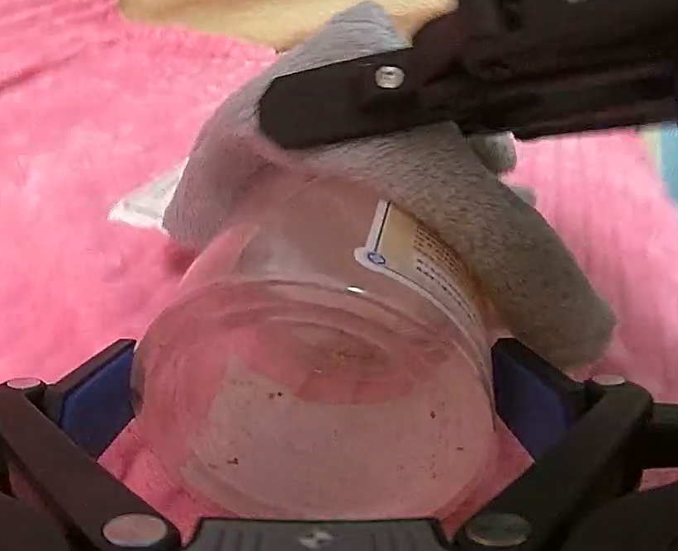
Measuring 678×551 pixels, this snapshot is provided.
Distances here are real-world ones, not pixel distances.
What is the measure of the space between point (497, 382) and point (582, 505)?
2.14 inches

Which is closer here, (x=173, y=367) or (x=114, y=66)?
(x=173, y=367)

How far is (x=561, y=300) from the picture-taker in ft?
0.461

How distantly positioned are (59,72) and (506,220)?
49.2cm

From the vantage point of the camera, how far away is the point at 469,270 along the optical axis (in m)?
0.134

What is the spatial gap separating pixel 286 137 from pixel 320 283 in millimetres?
45

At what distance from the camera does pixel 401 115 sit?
12.3 cm

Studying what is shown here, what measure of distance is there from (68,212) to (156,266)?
6.7cm

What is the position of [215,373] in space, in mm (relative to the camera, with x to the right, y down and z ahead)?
(-23, 19, 114)

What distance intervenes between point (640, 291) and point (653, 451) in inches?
7.29

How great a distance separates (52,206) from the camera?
0.281m

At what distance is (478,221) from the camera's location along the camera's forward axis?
0.428ft

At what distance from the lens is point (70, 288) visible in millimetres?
229

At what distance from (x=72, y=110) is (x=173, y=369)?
0.359 m

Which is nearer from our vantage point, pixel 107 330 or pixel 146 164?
pixel 107 330

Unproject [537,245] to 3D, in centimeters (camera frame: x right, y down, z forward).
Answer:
(4.5, -0.6, 13.5)

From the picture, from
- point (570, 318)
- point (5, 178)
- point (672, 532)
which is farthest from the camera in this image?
point (5, 178)

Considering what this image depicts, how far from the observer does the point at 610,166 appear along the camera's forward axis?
371 millimetres

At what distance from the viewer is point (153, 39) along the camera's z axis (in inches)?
23.69

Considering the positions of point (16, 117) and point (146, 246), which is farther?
point (16, 117)

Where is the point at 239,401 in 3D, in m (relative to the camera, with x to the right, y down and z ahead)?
(-0.019, 0.024, 0.115)

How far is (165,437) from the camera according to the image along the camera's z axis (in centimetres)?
12.1

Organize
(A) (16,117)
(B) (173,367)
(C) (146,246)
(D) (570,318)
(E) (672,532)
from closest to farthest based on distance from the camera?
(E) (672,532) < (B) (173,367) < (D) (570,318) < (C) (146,246) < (A) (16,117)
